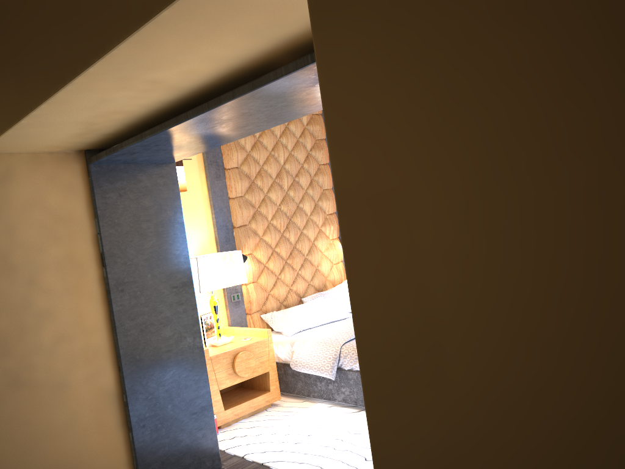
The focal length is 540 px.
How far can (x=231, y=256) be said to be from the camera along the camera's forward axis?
471cm

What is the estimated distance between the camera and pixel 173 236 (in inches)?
141

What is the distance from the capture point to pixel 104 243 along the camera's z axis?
3260mm

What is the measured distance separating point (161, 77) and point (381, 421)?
61.1 inches

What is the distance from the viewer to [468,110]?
34.8 inches

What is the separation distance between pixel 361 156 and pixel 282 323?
437 cm

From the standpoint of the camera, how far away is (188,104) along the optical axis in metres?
2.51

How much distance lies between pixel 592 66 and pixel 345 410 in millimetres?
4046

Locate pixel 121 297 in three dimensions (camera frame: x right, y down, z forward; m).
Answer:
(-1.17, 0.32, 3.31)

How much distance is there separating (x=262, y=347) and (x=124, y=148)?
2376mm

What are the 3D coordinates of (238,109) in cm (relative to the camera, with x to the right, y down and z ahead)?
(-33, -60, 237)

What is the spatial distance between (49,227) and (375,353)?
2595 millimetres

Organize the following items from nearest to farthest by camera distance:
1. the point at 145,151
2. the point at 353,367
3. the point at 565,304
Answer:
the point at 565,304 → the point at 145,151 → the point at 353,367

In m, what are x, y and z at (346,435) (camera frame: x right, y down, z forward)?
(0.25, 1.38, 3.94)

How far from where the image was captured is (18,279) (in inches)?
116

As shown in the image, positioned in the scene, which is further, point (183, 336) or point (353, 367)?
point (353, 367)

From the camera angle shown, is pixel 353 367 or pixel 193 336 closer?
pixel 193 336

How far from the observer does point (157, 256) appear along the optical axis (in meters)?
3.50

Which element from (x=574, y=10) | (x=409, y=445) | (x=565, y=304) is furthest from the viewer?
(x=409, y=445)

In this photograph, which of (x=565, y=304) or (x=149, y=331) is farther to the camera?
(x=149, y=331)

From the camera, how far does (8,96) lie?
2.44 m

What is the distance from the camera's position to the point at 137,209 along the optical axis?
3.42 m

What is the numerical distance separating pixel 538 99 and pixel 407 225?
31 centimetres
